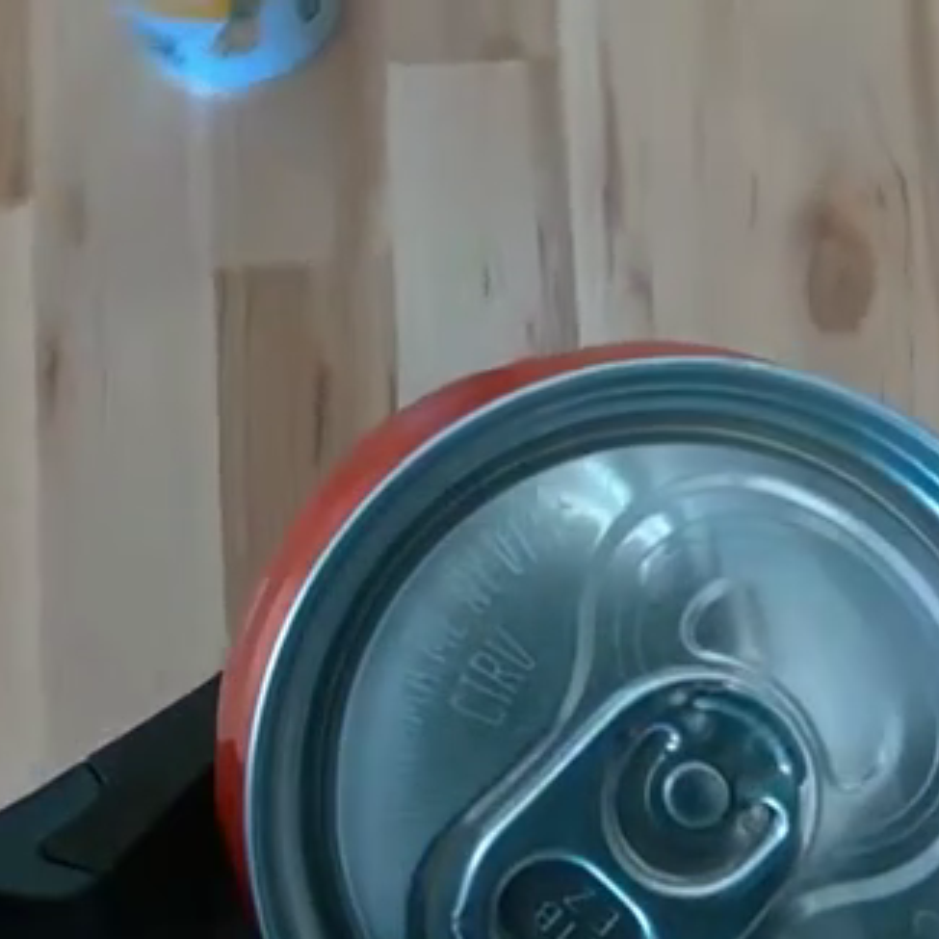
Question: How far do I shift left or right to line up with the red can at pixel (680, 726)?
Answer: right 0.5 cm

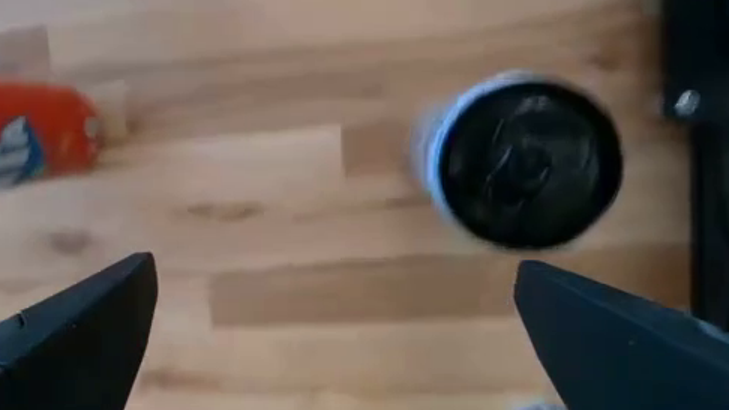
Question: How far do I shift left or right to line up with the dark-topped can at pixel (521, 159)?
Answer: right 5.6 cm

